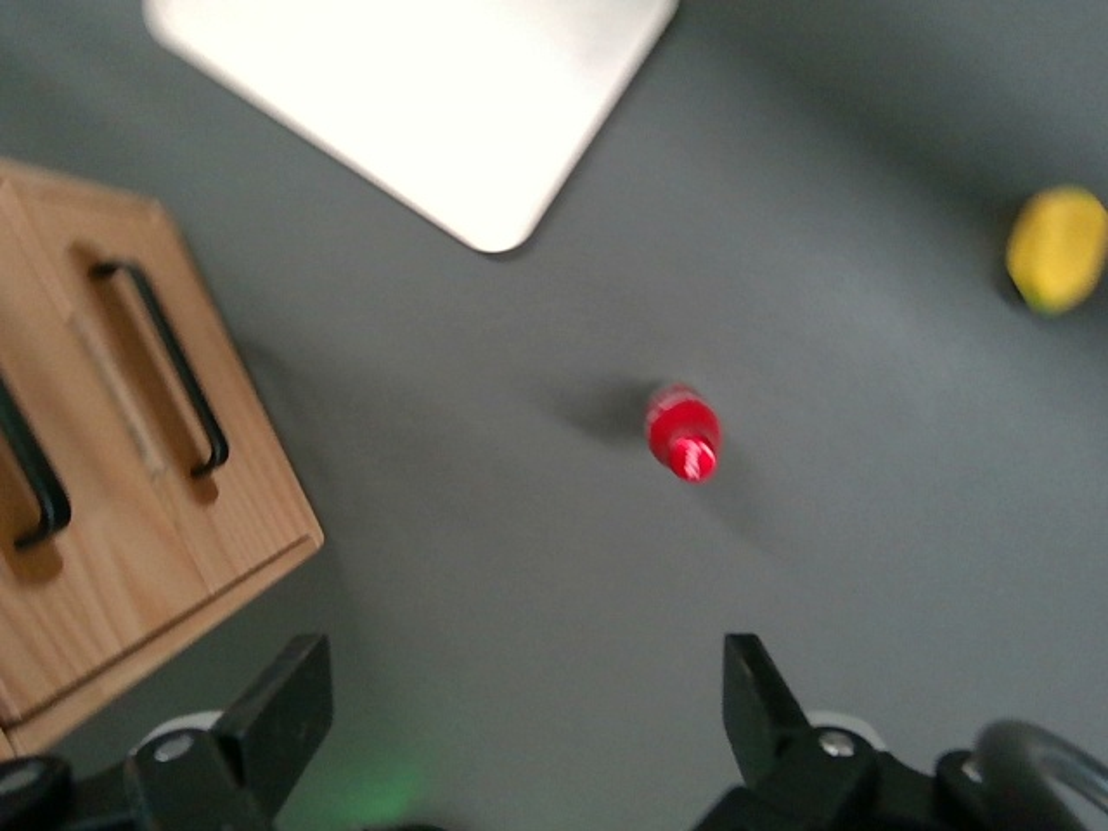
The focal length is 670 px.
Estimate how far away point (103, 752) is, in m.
0.69
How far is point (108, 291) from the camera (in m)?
0.49
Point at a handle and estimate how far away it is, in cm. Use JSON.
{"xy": [109, 267], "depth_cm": 50.0}
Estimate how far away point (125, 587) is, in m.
0.40
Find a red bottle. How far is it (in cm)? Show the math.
Position in the image: (682, 425)
Opposite edges: (646, 433), (721, 433)
Span in pixels = 721 - 646 = 75 px
Actual span ~ 5.1 cm
Distance = focal length * actual span / span in pixels = 670 * 5.1 / 75 = 45.6 cm
